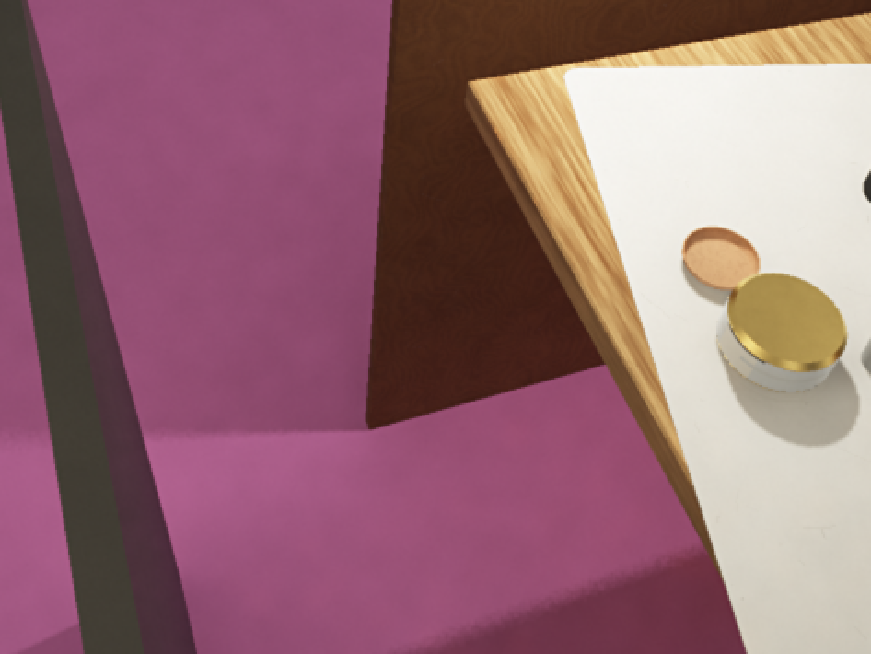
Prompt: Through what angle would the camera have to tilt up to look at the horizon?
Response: approx. 54°

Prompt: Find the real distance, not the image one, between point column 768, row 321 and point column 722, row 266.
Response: approx. 8.2 cm

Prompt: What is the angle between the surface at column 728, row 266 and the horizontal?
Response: approx. 0°

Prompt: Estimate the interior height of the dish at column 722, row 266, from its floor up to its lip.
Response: approx. 0.8 cm

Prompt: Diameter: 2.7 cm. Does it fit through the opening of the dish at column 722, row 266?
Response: yep

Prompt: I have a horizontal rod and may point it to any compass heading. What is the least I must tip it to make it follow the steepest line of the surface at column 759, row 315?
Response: approx. 0°

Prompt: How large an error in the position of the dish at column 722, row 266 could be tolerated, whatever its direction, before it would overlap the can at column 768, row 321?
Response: approx. 0.5 cm

